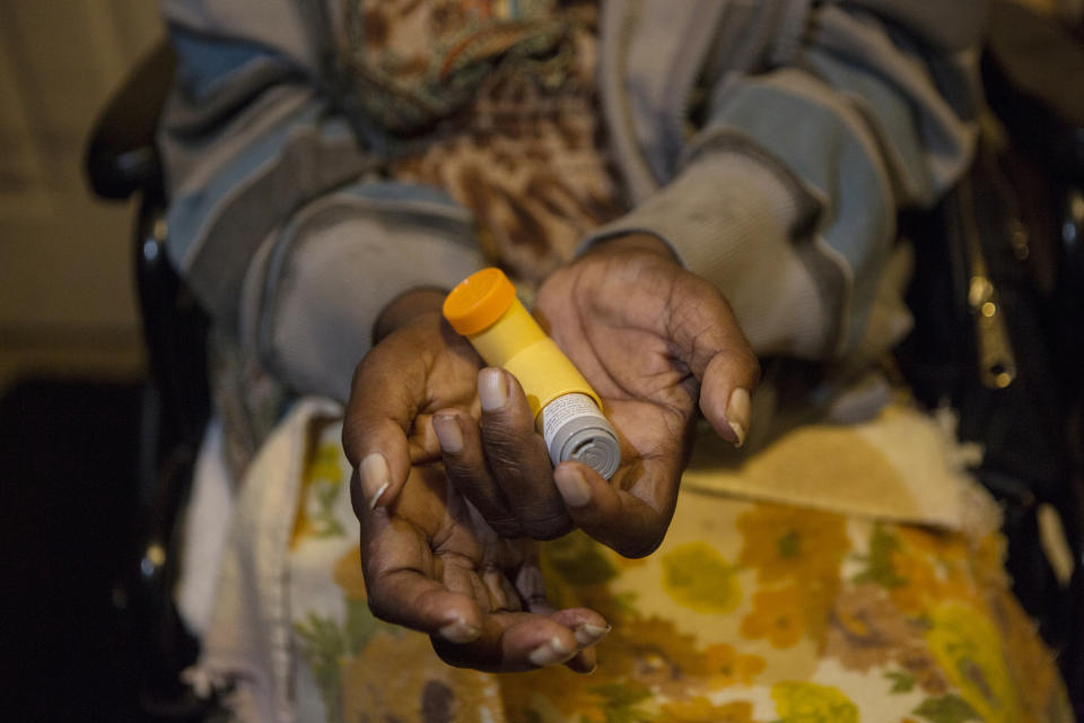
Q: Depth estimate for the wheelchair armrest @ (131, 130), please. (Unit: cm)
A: 89.5 centimetres.
